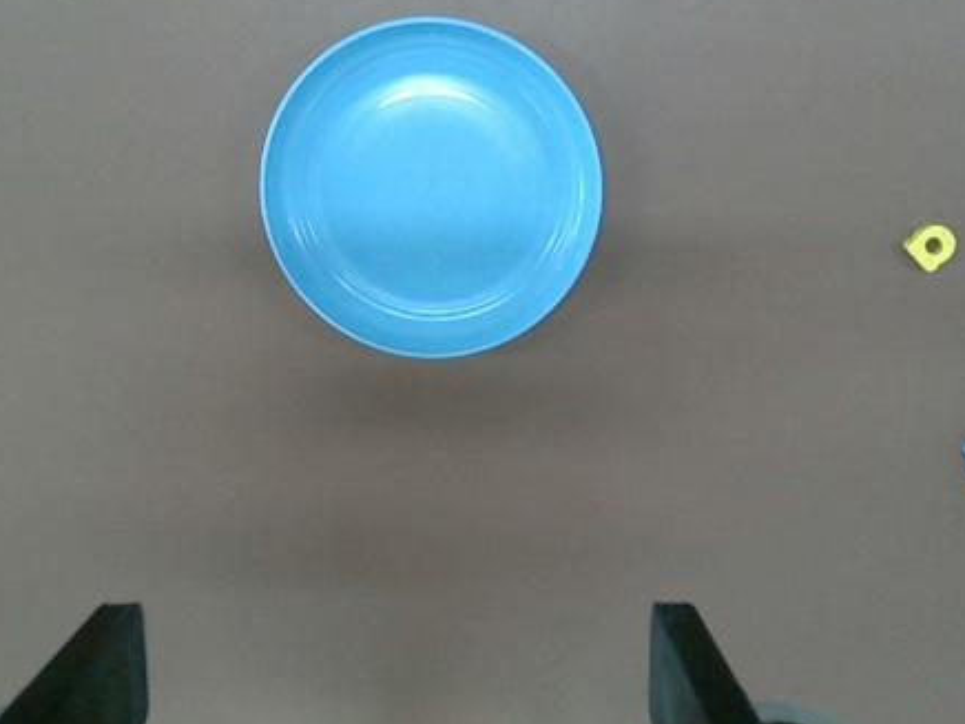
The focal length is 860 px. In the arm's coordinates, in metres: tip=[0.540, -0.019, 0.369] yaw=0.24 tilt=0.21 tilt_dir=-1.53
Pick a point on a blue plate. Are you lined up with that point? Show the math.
Blue plate: at (434, 189)
Where the gripper would land: (461, 225)
Error right in the picture ≈ -0.015 m
Error up in the picture ≈ 0.022 m
Picture right, in the arm's axes = (cos(yaw), sin(yaw)) = (cos(0.24), sin(0.24)) = (0.971, 0.238)
Picture up, in the arm's axes = (-sin(yaw), cos(yaw)) = (-0.238, 0.971)
Move = error right · picture right + error up · picture up = -0.015 · (0.971, 0.238) + 0.022 · (-0.238, 0.971) = (-0.020, 0.018) m
Goal = tip + move = (0.540, -0.019) + (-0.020, 0.018) = (0.520, -0.001) m
Length of the move = √((-0.020)² + 0.018²) = 0.027 m
Lined up (within 0.02 m)? 0.027 ≥ 0.02, so no
